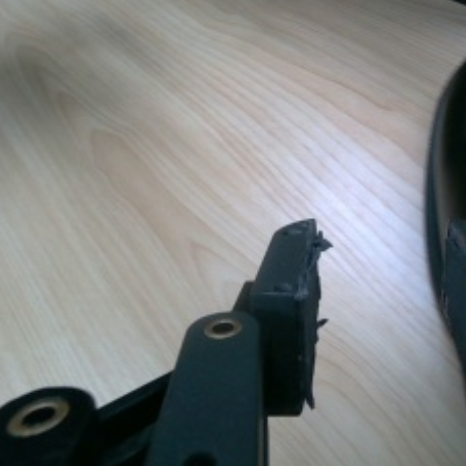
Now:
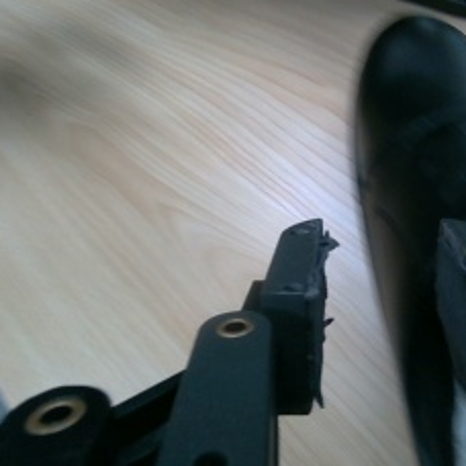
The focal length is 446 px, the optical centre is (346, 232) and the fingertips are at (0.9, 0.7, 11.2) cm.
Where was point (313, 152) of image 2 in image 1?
[373, 194]
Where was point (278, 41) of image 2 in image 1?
[337, 52]
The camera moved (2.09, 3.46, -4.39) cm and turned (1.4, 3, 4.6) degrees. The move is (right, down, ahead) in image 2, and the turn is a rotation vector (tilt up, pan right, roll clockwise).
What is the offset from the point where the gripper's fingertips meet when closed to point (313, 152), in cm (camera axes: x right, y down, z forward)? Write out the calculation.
In image 1: (373, 194)
Lens distortion: small
Corrected for the turn = (373, 194) rotated by (-1.4, -3, -4.6) degrees = (347, 204)
Disparity in y = 204 - 152 = 52 px
Pixels from centre = 204 - 232 = -28 px
Depth = (focal length × move down - pixels from centre × move ahead) / disparity = (446 × 3.46 - (-28) × (-4.39)) / 52 = (1543.16 - 122.92) / 52 = 1420.24 / 52 = 27.3 cm
Right of the camera = (x - centre x) × depth / focal length = (313 - 346) × 27.3 / 446 = -2.0 cm
Down from the camera = (y - centre y) × depth / focal length = (152 - 232) × 27.3 / 446 = -4.9 cm
Offset = (right, down, depth) - fingertips = (-2.0, -4.9, 27.3) - (0.9, 0.7, 11.2) = (-2.9, -5.6, 16.1) cm
If I closed now, would that point be between the fingertips? no
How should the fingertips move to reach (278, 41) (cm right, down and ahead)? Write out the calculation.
In image 1: (337, 52)
Lens distortion: small
Corrected for the turn = (337, 52) rotated by (-1.4, -3, -4.6) degrees = (300, 66)
Disparity in y = 66 - 41 = 25 px
Pixels from centre = 66 - 232 = -166 px
Depth = (focal length × move down - pixels from centre × move ahead) / disparity = (446 × 3.46 - (-166) × (-4.39)) / 25 = (1543.16 - 728.74) / 25 = 814.42 / 25 = 32.6 cm
Right of the camera = (x - centre x) × depth / focal length = (278 - 346) × 32.6 / 446 = -5.0 cm
Down from the camera = (y - centre y) × depth / focal length = (41 - 232) × 32.6 / 446 = -14.0 cm
Offset = (right, down, depth) - fingertips = (-5.0, -14.0, 32.6) - (0.9, 0.7, 11.2) = (-5.9, -14.7, 21.4) cm
If I closed now, would that point be between the fingertips? no
